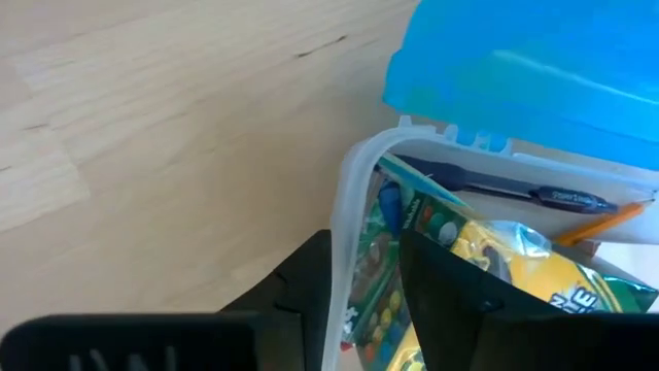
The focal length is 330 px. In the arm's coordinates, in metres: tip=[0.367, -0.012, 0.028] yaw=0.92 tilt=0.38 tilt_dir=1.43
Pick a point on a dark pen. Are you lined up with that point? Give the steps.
Dark pen: at (514, 191)
Spot straight below the gripper: (355, 240)
Gap right in the image ≈ 0.080 m
Gap up in the image ≈ 0.011 m
Image right, in the arm's axes = (cos(yaw), sin(yaw)) = (cos(0.92), sin(0.92)) = (0.606, 0.796)
Image up, in the arm's axes = (-sin(yaw), cos(yaw)) = (-0.796, 0.606)
Move = gap right × image right + gap up × image up = 0.080 × (0.606, 0.796) + 0.011 × (-0.796, 0.606) = (0.040, 0.070) m
Goal = tip + move = (0.367, -0.012) + (0.040, 0.070) = (0.407, 0.058) m
Distance to move = √(0.040² + 0.070²) = 0.081 m
Lined up (within 0.02 m)? 0.081 ≥ 0.02, so no
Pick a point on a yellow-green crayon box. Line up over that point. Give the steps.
Yellow-green crayon box: at (535, 278)
Spot straight below the gripper: (355, 240)
Gap right in the image ≈ 0.056 m
Gap up in the image ≈ -0.013 m
Image right, in the arm's axes = (cos(yaw), sin(yaw)) = (cos(0.92), sin(0.92)) = (0.606, 0.796)
Image up, in the arm's axes = (-sin(yaw), cos(yaw)) = (-0.796, 0.606)
Move = gap right × image right + gap up × image up = 0.056 × (0.606, 0.796) + (-0.013) × (-0.796, 0.606) = (0.044, 0.037) m
Goal = tip + move = (0.367, -0.012) + (0.044, 0.037) = (0.411, 0.025) m
Distance to move = √(0.044² + 0.037²) = 0.057 m
Lined up before moving (within 0.02 m)? 0.057 ≥ 0.02, so no
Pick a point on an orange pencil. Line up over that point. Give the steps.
Orange pencil: at (607, 223)
Spot straight below the gripper: (355, 240)
Gap right in the image ≈ 0.138 m
Gap up in the image ≈ -0.008 m (as if seen from straight overhead; perspective puts the point's pixel above the landing spot)
Image right, in the arm's axes = (cos(yaw), sin(yaw)) = (cos(0.92), sin(0.92)) = (0.606, 0.796)
Image up, in the arm's axes = (-sin(yaw), cos(yaw)) = (-0.796, 0.606)
Move = gap right × image right + gap up × image up = 0.138 × (0.606, 0.796) + (-0.008) × (-0.796, 0.606) = (0.090, 0.105) m
Goal = tip + move = (0.367, -0.012) + (0.090, 0.105) = (0.457, 0.093) m
Distance to move = √(0.090² + 0.105²) = 0.138 m
Lined up before moving (within 0.02 m)? 0.138 ≥ 0.02, so no
